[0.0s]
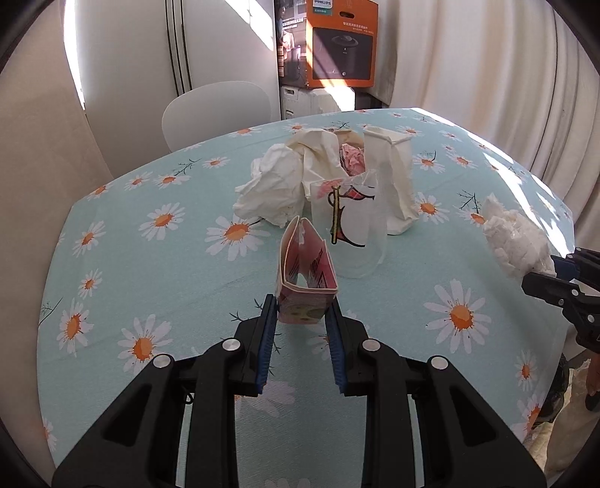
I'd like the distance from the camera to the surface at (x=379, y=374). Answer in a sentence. The surface at (x=379, y=374) appears at a camera distance of 63 mm.
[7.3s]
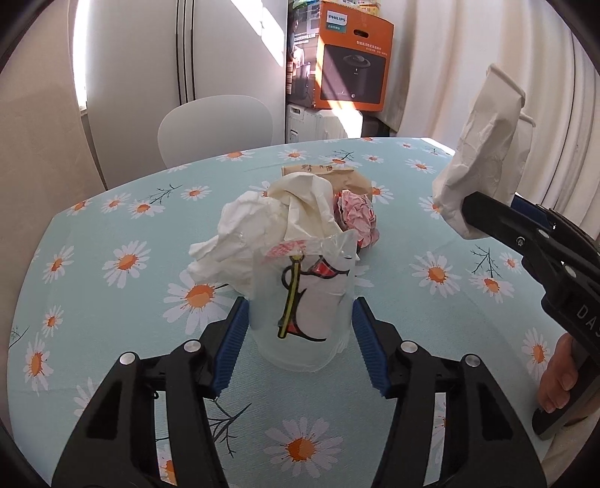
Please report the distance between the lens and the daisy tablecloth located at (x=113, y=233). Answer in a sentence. The distance from the camera to the daisy tablecloth located at (x=113, y=233) is 213 mm.
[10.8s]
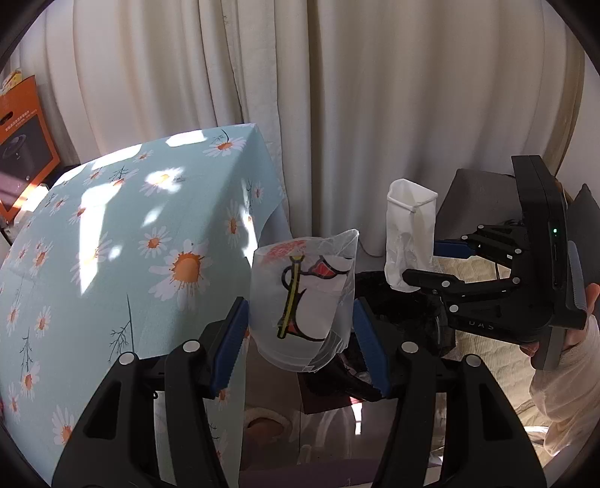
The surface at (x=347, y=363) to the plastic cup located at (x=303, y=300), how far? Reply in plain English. Straight-line distance, the surface at (x=347, y=363) to the plastic cup located at (x=303, y=300): 438 mm.
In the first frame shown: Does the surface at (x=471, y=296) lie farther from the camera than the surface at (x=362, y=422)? yes
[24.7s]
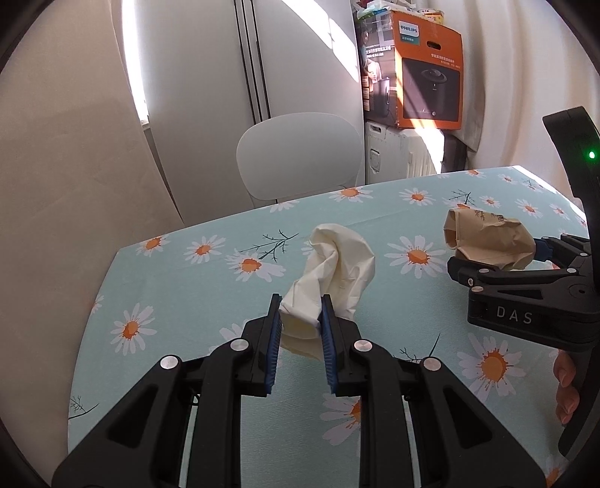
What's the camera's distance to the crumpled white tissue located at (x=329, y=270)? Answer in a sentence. From the lens, the crumpled white tissue located at (x=329, y=270) is about 130 mm away.
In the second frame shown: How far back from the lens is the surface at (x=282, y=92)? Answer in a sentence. Looking through the camera, the surface at (x=282, y=92) is about 1002 mm away.
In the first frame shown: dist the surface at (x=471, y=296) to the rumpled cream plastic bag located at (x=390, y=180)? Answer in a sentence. Taking depth into account, the surface at (x=471, y=296) and the rumpled cream plastic bag located at (x=390, y=180) are 124 mm apart.
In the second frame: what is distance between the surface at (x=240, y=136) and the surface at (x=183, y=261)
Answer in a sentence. From the surface at (x=240, y=136) to the surface at (x=183, y=261) it is 643 mm.
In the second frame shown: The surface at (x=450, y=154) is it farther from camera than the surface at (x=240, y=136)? no
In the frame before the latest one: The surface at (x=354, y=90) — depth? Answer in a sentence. The surface at (x=354, y=90) sits 575 mm from the camera.
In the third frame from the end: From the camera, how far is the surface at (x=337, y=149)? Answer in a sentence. The picture puts the surface at (x=337, y=149) at a depth of 411 mm.
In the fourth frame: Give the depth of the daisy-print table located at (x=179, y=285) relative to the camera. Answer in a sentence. The estimated depth of the daisy-print table located at (x=179, y=285) from the camera is 224 mm.
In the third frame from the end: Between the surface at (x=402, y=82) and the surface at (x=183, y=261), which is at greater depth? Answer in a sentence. When the surface at (x=402, y=82) and the surface at (x=183, y=261) are compared by camera distance, the farther is the surface at (x=402, y=82).
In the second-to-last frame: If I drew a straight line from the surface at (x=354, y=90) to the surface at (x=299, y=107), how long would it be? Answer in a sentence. The direct distance between the surface at (x=354, y=90) and the surface at (x=299, y=107) works out to 187 mm.
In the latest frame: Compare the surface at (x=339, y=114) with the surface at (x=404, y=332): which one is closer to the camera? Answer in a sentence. From the camera's viewpoint, the closer of the surface at (x=339, y=114) and the surface at (x=404, y=332) is the surface at (x=404, y=332).
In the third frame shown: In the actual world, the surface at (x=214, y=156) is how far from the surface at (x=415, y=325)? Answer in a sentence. Measured point to point, the surface at (x=214, y=156) and the surface at (x=415, y=325) are 502 mm apart.
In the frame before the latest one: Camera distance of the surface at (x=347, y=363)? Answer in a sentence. The surface at (x=347, y=363) lies at roughly 453 mm from the camera.
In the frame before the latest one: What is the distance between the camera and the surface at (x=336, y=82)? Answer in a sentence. Seen from the camera, the surface at (x=336, y=82) lies at a depth of 521 mm.
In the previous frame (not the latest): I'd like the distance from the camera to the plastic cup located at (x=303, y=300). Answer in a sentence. From where the picture was taken, the plastic cup located at (x=303, y=300) is about 100 mm away.
